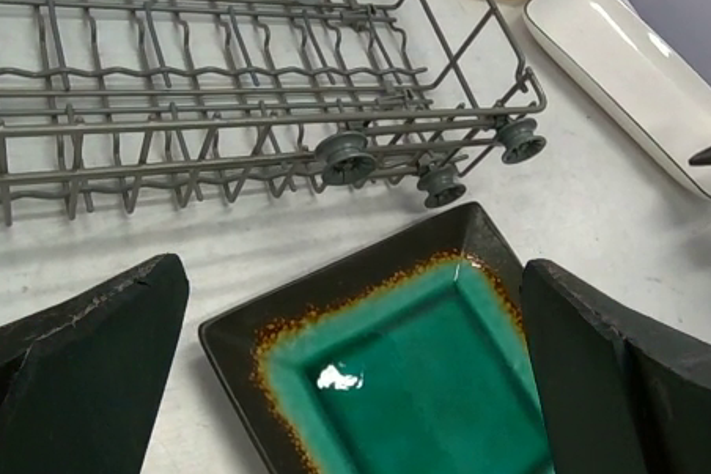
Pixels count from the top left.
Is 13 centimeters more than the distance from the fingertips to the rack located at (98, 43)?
no
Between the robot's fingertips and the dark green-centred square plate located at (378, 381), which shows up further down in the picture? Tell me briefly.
The dark green-centred square plate located at (378, 381) is further down in the picture.
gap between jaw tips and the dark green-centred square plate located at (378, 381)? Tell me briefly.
Estimated at 20.8 centimeters.
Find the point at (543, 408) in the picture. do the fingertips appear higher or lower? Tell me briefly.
The fingertips are higher in the picture.
